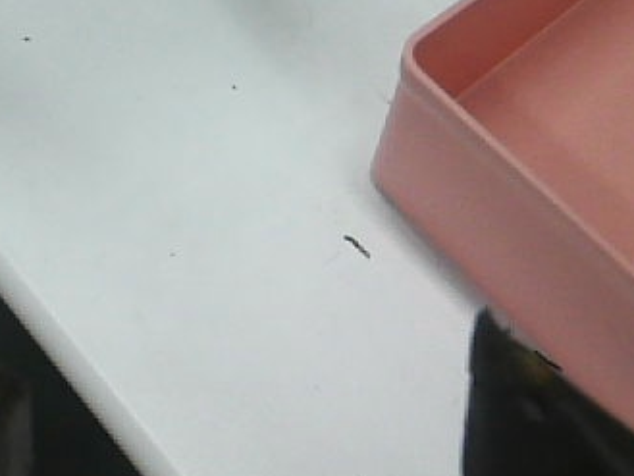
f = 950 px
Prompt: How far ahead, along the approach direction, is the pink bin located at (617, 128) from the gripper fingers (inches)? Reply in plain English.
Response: The approach-axis offset between the TCP and the pink bin located at (617, 128) is 14.2 in.

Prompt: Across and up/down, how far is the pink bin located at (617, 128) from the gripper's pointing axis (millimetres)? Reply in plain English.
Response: To center the pink bin located at (617, 128) on the tool axis, the gripper moves 194 mm to the right and 84 mm down.

